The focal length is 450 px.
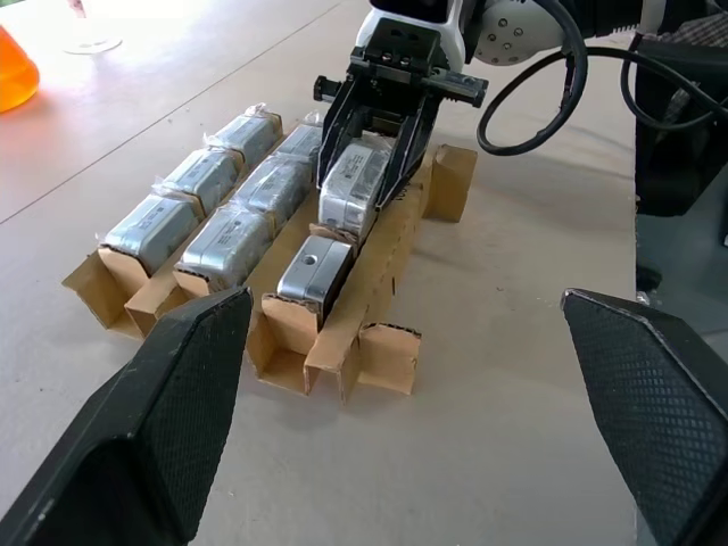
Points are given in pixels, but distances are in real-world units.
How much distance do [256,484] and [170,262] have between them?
4.39 inches

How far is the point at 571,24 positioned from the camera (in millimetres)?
234

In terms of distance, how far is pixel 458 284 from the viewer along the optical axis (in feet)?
0.807

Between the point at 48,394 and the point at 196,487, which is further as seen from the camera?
the point at 48,394

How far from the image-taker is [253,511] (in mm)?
164

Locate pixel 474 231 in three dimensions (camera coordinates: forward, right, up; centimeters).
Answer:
(27.8, 6.9, 2.7)

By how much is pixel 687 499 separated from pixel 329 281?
5.76 inches

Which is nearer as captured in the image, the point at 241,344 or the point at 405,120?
the point at 241,344

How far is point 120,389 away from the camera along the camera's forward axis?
0.206ft

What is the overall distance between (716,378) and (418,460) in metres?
0.132

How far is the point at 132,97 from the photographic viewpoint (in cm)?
39.5

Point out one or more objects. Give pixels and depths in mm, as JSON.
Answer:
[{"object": "cardboard divider tray", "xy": [375, 347], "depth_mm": 186}]

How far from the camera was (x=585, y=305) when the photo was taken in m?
0.091

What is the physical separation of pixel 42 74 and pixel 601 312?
529 mm

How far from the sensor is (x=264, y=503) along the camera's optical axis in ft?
0.545

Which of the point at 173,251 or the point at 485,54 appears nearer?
the point at 173,251

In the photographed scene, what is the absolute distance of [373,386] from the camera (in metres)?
0.201

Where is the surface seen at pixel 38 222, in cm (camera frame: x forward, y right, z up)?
(27.4, -20.1, 3.3)
